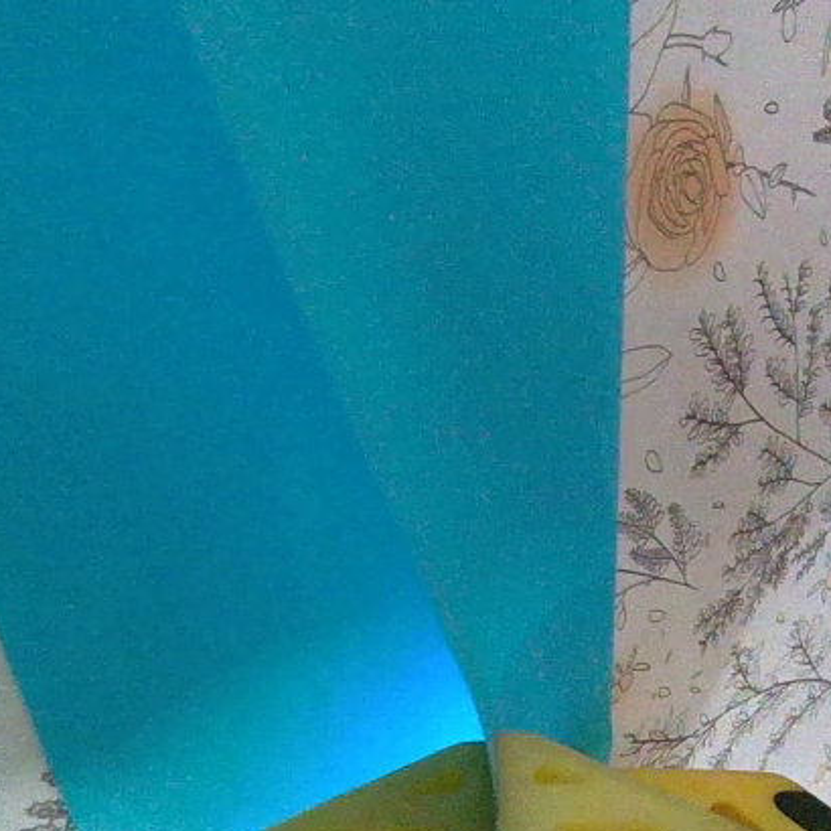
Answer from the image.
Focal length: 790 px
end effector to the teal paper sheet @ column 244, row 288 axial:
0.02 m
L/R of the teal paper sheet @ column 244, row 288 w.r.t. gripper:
left
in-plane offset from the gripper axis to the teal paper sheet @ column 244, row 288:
0.03 m to the left, 0.05 m up
